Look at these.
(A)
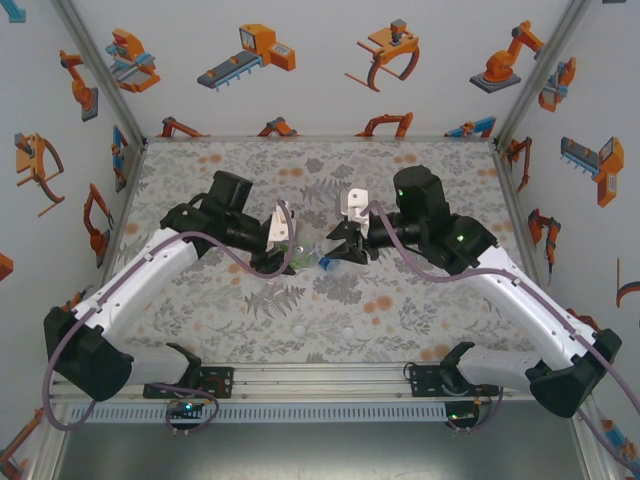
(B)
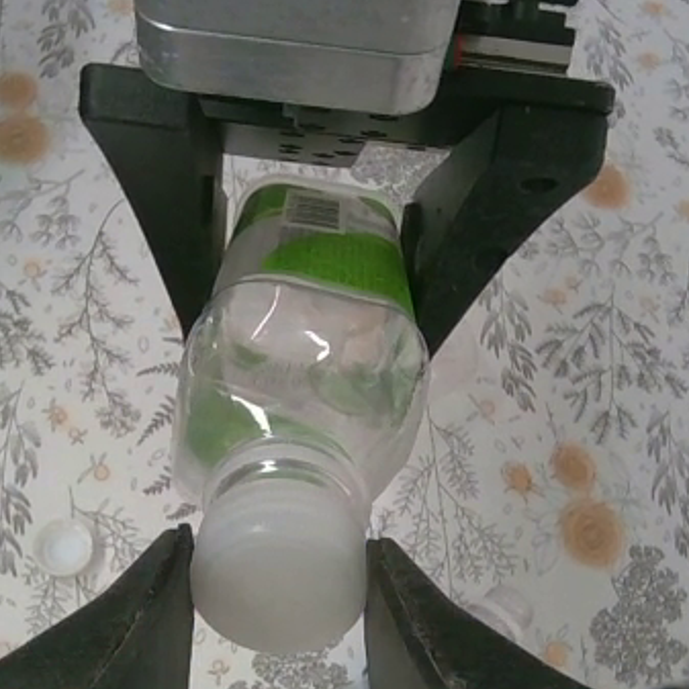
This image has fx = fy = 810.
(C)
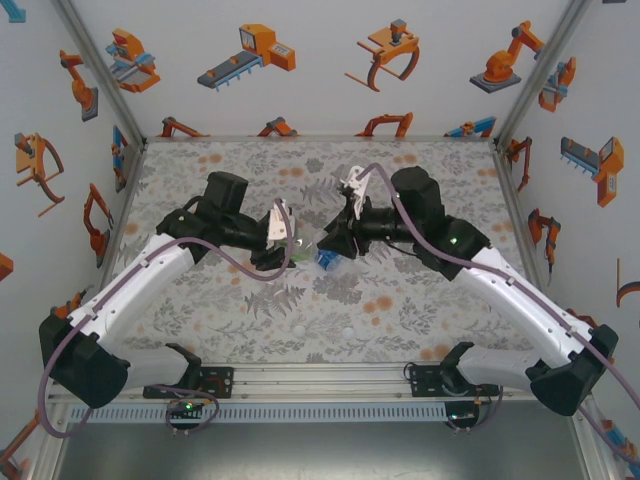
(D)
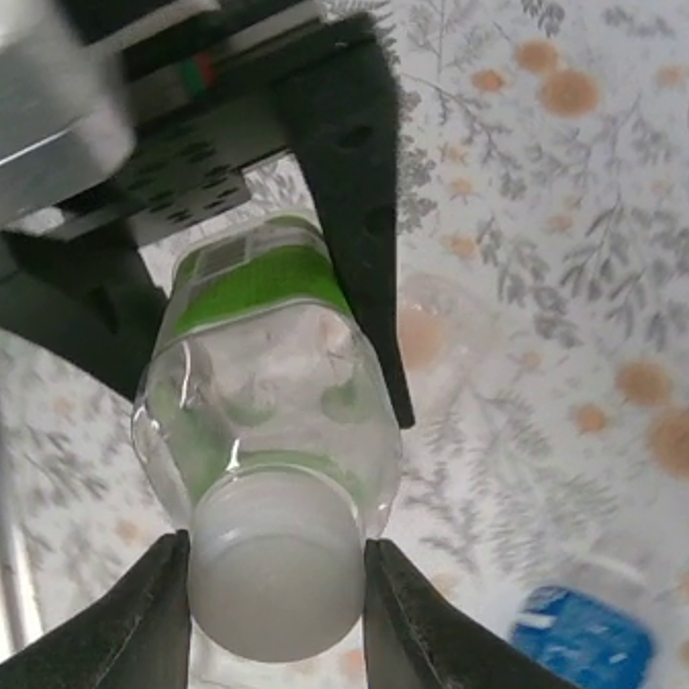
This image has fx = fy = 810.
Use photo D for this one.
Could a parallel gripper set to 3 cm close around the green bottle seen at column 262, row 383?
No.

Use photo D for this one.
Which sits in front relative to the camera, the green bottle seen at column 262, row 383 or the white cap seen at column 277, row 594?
The white cap.

